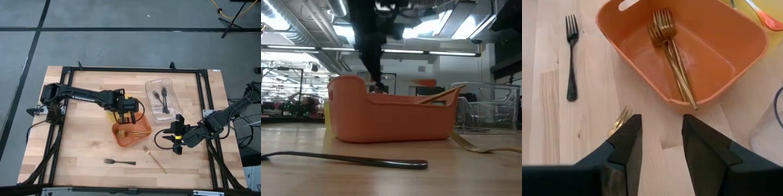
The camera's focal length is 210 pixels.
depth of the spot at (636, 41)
about 35.2 cm

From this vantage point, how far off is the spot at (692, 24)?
about 34.0 cm

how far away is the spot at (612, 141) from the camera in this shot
about 7.4 cm

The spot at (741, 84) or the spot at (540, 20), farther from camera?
the spot at (540, 20)

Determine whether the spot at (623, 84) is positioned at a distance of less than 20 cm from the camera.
no

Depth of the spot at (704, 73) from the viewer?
about 31.4 cm

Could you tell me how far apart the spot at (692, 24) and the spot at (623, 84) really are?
about 15.0 cm

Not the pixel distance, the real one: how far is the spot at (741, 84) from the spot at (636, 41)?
about 18.1 cm

